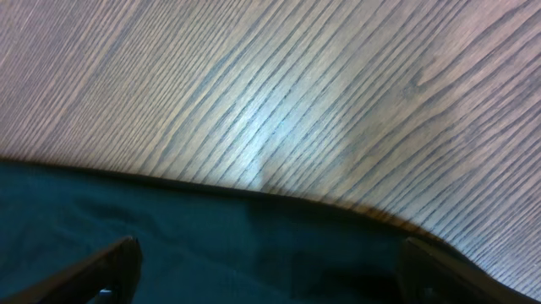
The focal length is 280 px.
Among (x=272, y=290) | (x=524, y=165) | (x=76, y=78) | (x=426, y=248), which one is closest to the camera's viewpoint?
(x=426, y=248)

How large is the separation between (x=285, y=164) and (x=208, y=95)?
82 mm

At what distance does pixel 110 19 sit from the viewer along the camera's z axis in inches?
9.15

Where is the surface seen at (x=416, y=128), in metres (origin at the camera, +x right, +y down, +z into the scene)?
(0.102, -0.015, 0.188)

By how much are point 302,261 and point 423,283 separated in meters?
0.140

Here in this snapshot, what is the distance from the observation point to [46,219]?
10.23 inches

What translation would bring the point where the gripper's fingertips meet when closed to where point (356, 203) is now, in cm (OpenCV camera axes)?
(6.5, 0.4, 10.5)

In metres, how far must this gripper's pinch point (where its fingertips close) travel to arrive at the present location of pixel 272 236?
0.124

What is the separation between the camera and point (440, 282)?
72mm

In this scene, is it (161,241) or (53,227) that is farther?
(53,227)

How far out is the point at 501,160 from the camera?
17.9 centimetres

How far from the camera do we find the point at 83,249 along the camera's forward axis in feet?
0.831

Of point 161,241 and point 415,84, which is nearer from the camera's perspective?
point 415,84

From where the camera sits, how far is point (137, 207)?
0.772 feet

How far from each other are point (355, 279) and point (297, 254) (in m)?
0.046

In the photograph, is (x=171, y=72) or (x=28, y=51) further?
(x=28, y=51)

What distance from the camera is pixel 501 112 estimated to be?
0.581ft

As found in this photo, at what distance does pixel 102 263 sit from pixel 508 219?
23.1 cm

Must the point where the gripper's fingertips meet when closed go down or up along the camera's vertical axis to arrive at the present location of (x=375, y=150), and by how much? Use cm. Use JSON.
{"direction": "up", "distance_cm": 3.5}

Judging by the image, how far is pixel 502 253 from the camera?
0.598ft

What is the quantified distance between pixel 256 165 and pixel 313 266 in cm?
8.9

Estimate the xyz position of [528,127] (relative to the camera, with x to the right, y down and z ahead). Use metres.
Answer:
(0.168, -0.015, 0.175)

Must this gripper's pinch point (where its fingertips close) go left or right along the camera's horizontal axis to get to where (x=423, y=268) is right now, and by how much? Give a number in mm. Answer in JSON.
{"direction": "right", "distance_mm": 46}

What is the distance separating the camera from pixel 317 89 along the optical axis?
20.1cm

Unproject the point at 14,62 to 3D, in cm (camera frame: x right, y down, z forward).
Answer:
(-23.9, -8.3, 25.6)

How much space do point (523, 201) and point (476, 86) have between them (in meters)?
0.081

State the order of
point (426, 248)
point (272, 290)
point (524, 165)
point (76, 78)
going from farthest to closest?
point (76, 78) → point (272, 290) → point (524, 165) → point (426, 248)
